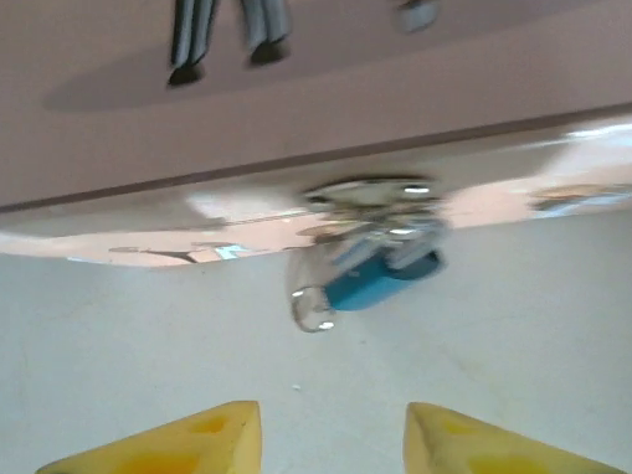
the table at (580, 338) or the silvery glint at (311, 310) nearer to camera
table
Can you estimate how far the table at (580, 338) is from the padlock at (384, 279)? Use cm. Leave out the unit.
5.7
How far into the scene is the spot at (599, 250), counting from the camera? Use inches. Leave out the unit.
5.3
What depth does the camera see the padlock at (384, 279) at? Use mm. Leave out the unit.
136
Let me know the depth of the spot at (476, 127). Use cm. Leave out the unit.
7.1
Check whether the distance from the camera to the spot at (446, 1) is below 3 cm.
no
